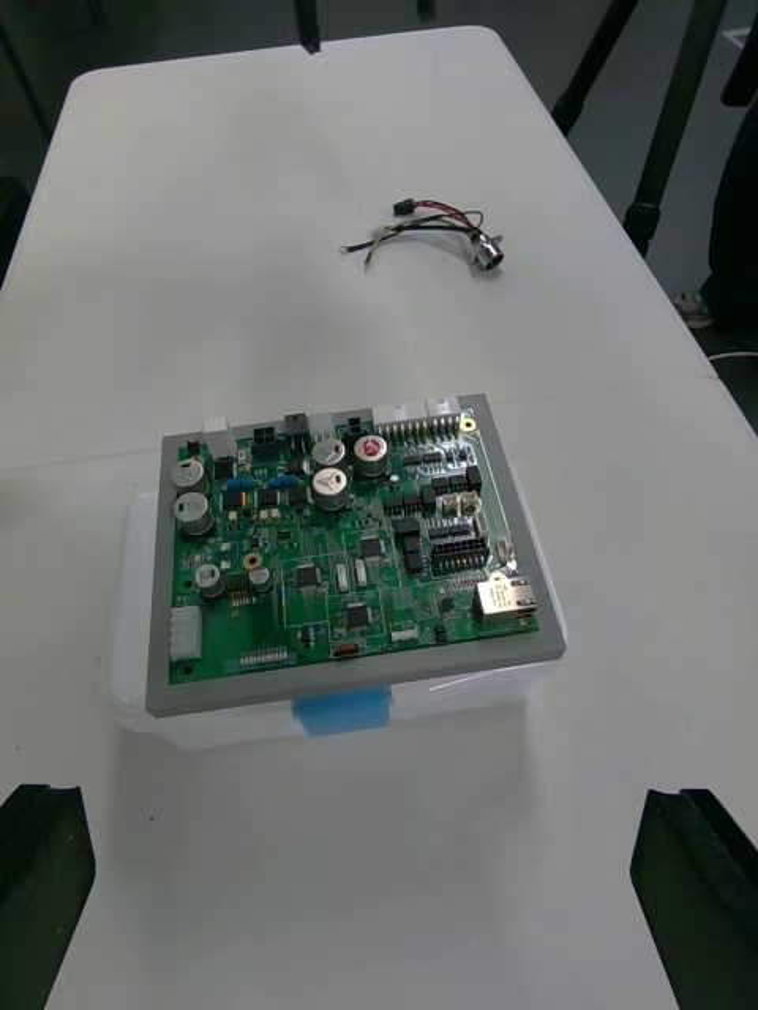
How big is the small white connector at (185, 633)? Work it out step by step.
Actual span ≈ 2.4 cm
Endpoints: (185, 606), (185, 658)
Span in pixels = 658 − 606 = 52 px
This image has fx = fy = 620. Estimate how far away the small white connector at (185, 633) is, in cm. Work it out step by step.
Depth = focal length × actual span ÷ span in pixels = 620 × 2.4 ÷ 52 = 28.6 cm
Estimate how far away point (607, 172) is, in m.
2.173
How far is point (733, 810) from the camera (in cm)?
36.2
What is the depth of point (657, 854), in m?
0.095
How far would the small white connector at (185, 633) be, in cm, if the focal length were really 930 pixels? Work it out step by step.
Depth = focal length × actual span ÷ span in pixels = 930 × 2.4 ÷ 52 = 42.9 cm
